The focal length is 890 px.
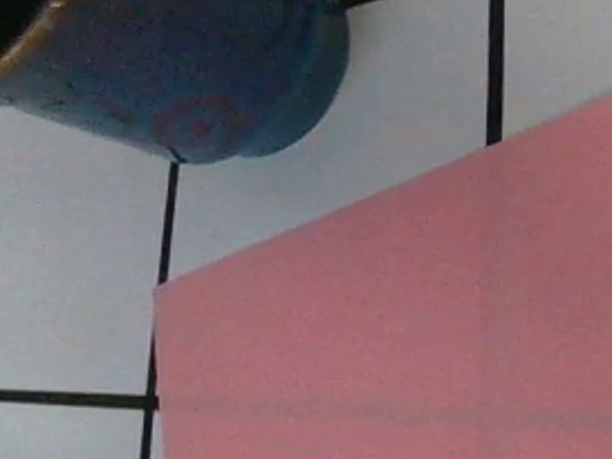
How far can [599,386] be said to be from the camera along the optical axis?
161 millimetres

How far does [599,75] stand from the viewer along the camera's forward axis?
173 millimetres

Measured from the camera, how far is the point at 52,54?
16.2 cm

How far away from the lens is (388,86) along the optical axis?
8.15 inches

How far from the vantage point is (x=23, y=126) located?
0.997ft

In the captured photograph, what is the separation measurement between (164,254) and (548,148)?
0.372 ft

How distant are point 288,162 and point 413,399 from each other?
70 mm

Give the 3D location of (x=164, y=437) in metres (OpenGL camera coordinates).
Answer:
(-0.036, -0.053, -0.231)

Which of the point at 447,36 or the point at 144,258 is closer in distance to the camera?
the point at 447,36

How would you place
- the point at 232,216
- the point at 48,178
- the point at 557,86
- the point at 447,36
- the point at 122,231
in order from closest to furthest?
the point at 557,86
the point at 447,36
the point at 232,216
the point at 122,231
the point at 48,178

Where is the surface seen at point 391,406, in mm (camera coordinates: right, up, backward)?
(18, -38, -189)

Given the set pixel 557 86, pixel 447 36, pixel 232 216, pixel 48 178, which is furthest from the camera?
pixel 48 178

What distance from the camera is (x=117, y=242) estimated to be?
25.9 centimetres

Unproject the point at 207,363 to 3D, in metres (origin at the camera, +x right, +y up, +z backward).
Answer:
(-0.024, -0.034, -0.227)

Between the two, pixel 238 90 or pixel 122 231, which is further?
pixel 122 231

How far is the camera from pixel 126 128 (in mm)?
190

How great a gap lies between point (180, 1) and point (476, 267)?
0.079 m

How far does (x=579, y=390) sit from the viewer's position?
0.163m

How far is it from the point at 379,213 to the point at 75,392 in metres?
0.111

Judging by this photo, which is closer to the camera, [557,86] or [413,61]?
[557,86]

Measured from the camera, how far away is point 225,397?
22.1cm

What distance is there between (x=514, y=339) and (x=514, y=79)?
55 mm

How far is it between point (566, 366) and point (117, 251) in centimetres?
14.0
